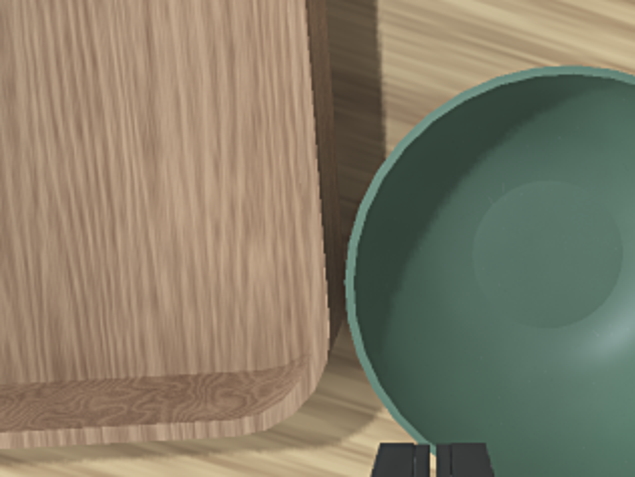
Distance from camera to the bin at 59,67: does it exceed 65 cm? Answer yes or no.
No.
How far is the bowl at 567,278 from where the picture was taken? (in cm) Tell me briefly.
36.2 cm, roughly.
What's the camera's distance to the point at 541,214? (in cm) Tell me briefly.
It's 35.9 cm away.
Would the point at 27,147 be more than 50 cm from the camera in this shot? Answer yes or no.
No.
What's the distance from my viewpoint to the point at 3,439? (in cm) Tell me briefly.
34.9 cm, roughly.
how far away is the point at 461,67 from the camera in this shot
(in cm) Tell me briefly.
35.6 cm or so.
